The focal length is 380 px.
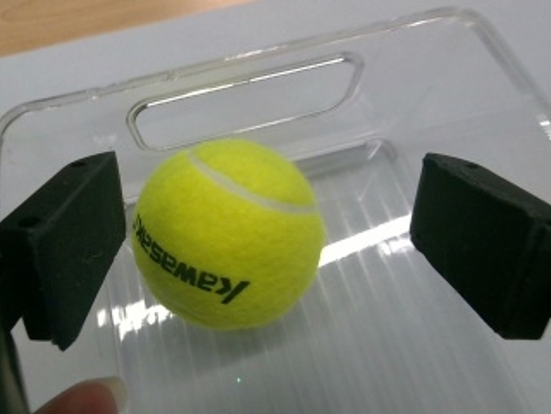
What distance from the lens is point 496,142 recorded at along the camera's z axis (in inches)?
7.86

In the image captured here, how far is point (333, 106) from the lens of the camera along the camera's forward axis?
20.3 cm

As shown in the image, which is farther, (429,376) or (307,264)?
(429,376)

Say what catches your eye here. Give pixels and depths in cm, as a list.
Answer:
- ball (228, 233): 10.4 cm
- tray (431, 363): 15.5 cm

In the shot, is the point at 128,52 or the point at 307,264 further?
the point at 128,52

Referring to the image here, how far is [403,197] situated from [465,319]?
0.06 m

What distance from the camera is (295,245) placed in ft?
0.37

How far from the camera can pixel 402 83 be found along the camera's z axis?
0.21 meters

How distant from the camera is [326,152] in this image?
0.626 ft

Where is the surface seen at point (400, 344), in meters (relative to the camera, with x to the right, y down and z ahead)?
(0.051, 0.056, 0.158)

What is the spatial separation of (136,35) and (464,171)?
0.20 m

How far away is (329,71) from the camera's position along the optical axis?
21.2 centimetres

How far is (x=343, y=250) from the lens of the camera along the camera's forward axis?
0.17 meters

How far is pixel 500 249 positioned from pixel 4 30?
31.9 cm

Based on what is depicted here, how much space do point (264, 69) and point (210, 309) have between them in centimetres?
8.1

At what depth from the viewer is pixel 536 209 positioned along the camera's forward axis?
0.246ft

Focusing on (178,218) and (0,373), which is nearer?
(0,373)

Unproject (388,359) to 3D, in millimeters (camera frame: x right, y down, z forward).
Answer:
(45, 62, 155)
